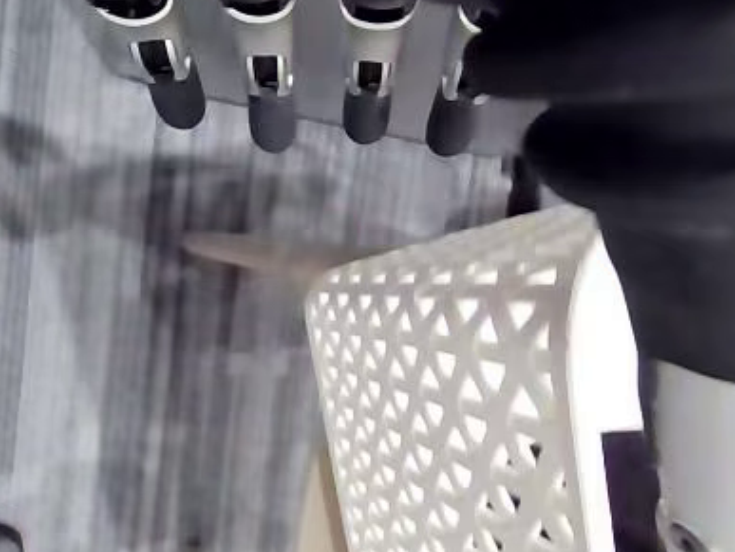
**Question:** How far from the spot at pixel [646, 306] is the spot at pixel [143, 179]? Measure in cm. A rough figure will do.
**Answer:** 58 cm.

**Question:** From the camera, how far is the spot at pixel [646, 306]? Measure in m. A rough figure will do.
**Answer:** 0.07 m.

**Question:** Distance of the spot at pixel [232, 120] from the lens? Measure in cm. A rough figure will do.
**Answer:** 62 cm.

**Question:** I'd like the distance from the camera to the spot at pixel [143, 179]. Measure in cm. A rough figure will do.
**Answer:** 58 cm.

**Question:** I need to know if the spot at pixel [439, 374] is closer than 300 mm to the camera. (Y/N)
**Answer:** Y.

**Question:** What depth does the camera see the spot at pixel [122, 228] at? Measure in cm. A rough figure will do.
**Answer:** 57 cm.

